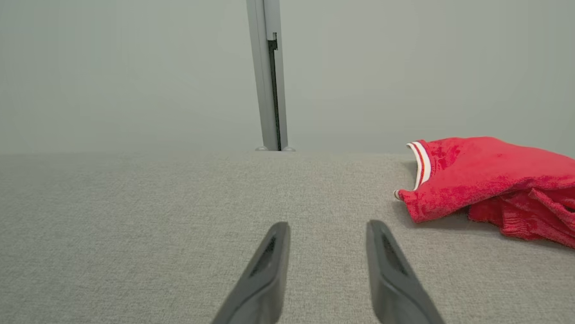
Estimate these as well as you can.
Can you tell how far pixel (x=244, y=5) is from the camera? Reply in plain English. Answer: That's 69.9 centimetres.
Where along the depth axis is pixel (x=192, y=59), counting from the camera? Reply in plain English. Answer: 76.5 centimetres.
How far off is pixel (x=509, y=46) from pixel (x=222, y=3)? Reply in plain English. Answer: Just about 62.5 centimetres.
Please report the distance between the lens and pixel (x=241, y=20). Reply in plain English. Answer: 71.3 centimetres or so.
